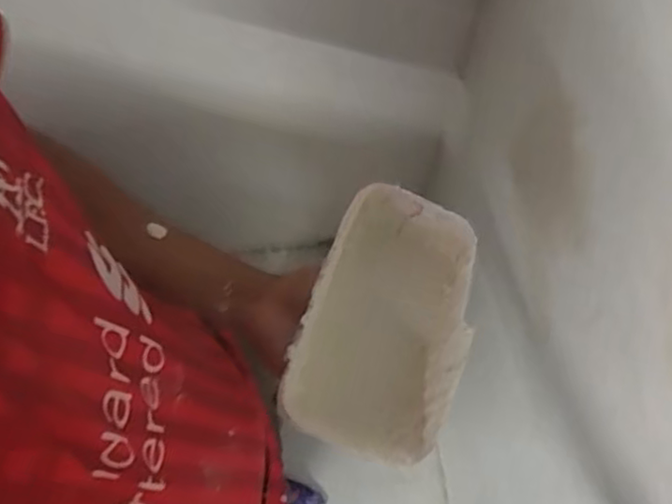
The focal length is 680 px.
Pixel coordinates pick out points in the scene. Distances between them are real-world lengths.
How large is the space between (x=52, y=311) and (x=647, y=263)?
1.469ft

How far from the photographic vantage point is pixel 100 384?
0.334 metres

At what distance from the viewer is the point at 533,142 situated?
3.331ft

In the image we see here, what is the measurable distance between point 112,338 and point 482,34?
74.3 centimetres

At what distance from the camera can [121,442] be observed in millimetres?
344

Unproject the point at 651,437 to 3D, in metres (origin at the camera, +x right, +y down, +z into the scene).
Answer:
(0.259, 0.152, 0.554)

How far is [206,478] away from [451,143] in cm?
75.4

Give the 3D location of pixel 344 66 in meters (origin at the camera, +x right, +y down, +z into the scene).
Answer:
(0.012, -0.275, 1.003)

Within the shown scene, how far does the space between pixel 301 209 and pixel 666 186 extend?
2.575 feet

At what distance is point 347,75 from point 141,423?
752 mm

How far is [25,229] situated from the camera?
0.951ft

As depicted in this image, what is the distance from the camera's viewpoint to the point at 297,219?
124.8cm

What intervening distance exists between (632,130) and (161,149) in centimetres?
80.0

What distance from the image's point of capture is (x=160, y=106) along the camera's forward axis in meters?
1.083

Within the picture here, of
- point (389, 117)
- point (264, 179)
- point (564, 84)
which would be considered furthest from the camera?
point (264, 179)

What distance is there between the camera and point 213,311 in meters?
0.505

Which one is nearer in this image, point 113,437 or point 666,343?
point 113,437

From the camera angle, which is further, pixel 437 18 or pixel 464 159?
pixel 464 159

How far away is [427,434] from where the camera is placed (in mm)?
448

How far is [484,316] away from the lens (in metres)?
1.024

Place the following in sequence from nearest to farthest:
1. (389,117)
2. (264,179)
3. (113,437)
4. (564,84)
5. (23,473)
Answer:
(23,473), (113,437), (564,84), (389,117), (264,179)

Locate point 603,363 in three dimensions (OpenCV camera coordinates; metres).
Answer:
(0.250, 0.105, 0.632)

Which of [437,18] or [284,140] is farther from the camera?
[284,140]
